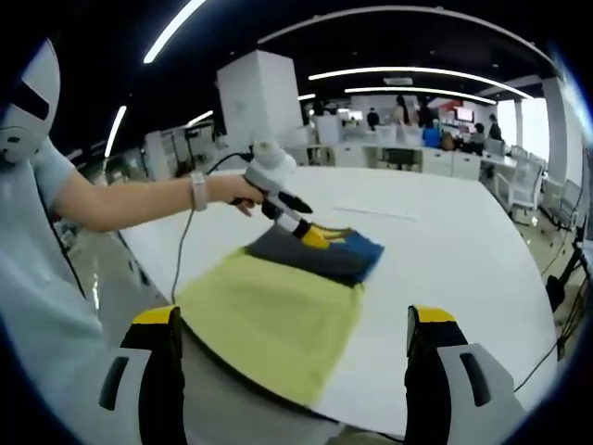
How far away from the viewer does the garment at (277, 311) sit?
33.2cm
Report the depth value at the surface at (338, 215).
63.7cm
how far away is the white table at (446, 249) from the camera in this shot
38.1cm
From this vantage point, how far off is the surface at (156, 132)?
447.5cm
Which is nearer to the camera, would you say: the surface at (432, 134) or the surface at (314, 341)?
the surface at (314, 341)
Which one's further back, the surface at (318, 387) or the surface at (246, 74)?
the surface at (246, 74)
